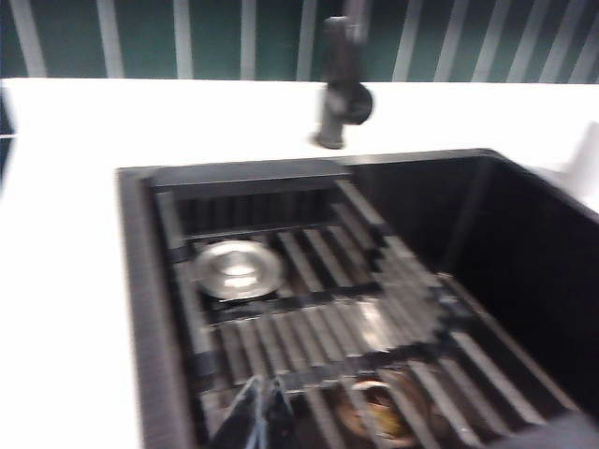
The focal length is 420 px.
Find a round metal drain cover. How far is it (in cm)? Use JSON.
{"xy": [236, 268], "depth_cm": 39.9}
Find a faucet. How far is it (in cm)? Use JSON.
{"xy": [348, 100], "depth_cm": 45.3}
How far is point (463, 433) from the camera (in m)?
0.310
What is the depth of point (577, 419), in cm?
24.5
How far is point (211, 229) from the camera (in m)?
0.456
